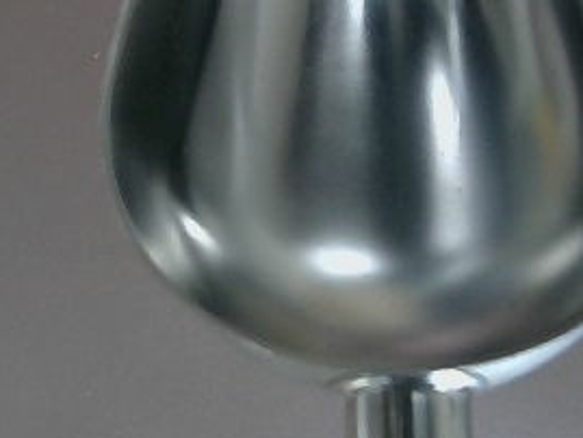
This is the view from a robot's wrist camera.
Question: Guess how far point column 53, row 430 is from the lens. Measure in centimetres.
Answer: ~41.3 centimetres.

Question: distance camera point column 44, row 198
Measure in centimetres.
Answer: ~39.0 centimetres.

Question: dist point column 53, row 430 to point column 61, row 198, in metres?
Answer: ~0.097 metres.

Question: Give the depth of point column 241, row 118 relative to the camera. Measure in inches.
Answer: ~4.2 inches.

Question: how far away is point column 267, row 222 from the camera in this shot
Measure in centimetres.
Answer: ~10.7 centimetres.

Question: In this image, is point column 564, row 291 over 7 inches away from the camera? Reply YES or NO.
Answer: NO.

